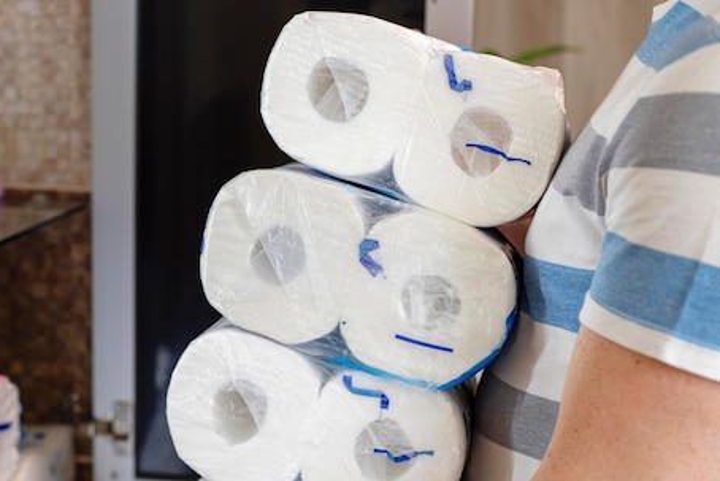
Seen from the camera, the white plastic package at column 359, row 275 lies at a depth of 1.40 meters.
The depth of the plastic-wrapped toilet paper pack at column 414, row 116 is 1.39 meters.
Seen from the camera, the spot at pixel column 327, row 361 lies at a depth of 1.45 meters.
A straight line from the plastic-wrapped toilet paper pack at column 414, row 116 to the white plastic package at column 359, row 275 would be 0.12 meters long.
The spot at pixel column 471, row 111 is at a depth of 1.39 meters.
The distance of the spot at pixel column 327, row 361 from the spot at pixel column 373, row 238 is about 0.12 meters.
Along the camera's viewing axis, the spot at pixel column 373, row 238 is 1.39 meters out.
